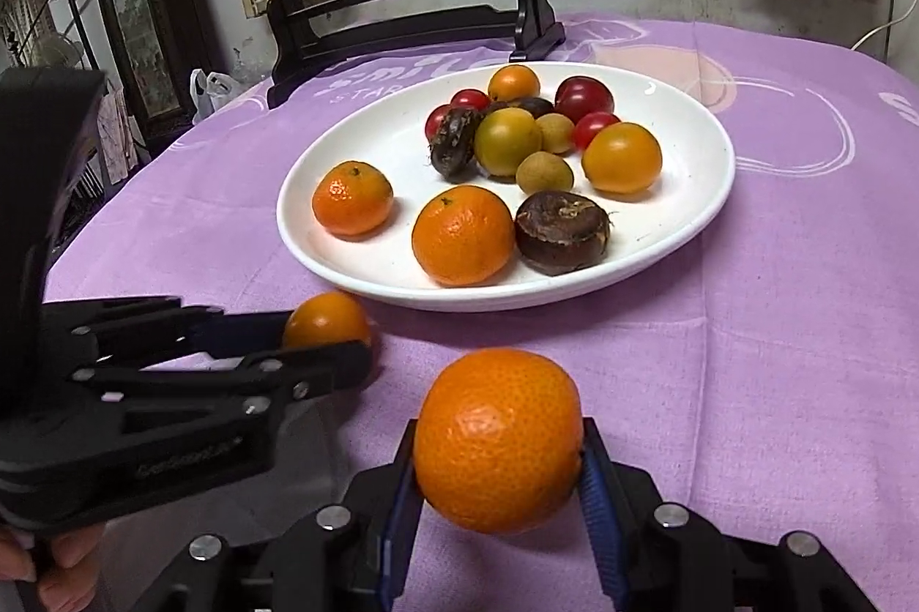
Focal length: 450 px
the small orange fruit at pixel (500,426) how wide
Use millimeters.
approx. 38 mm

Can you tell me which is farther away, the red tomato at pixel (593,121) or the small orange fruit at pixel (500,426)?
the red tomato

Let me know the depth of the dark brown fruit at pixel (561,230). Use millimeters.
approx. 182 mm

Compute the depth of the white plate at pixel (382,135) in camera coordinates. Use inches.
approx. 11.8 in

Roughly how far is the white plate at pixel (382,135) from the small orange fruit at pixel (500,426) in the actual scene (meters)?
approx. 0.275 m

